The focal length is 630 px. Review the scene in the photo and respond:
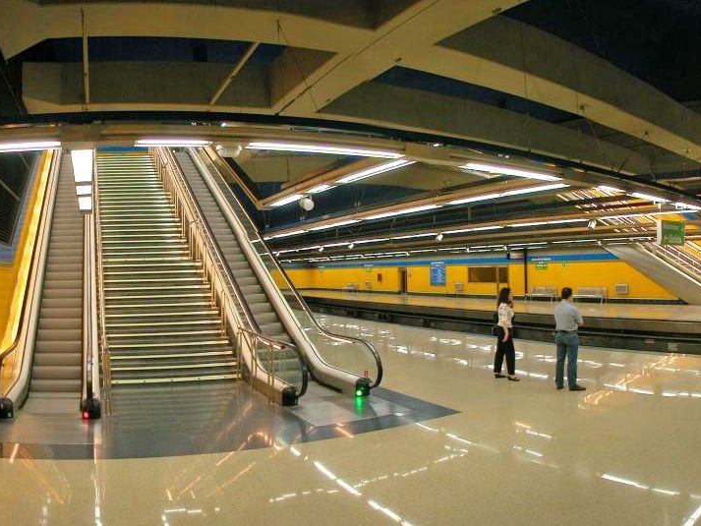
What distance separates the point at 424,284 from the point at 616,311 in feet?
55.8

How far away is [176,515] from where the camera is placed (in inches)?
164

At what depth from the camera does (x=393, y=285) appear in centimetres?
3706

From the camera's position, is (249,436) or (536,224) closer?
(249,436)

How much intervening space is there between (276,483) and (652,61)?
6.41 metres

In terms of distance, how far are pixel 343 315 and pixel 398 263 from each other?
24.1ft

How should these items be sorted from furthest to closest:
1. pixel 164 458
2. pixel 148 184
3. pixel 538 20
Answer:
pixel 148 184 > pixel 538 20 > pixel 164 458

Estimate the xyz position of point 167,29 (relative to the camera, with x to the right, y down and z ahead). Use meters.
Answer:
(-1.35, -1.75, 4.92)

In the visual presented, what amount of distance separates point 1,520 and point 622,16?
7.51 m

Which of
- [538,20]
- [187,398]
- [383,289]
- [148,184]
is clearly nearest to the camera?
[538,20]

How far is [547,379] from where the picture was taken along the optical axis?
876 centimetres

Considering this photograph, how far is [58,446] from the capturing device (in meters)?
5.93

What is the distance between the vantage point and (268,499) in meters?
4.34

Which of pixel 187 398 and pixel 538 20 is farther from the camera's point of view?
pixel 187 398

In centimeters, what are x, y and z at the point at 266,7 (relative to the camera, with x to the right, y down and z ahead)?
(-56, -174, 440)

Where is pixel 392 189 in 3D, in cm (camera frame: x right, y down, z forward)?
(143, -244, 2085)

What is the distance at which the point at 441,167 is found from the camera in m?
12.8

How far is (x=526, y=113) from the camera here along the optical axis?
8.80m

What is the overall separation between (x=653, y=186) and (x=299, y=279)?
4008 centimetres

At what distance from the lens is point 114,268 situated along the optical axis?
12.1 meters

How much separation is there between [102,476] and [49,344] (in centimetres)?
466

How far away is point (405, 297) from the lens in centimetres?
3127

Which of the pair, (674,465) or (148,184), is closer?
(674,465)
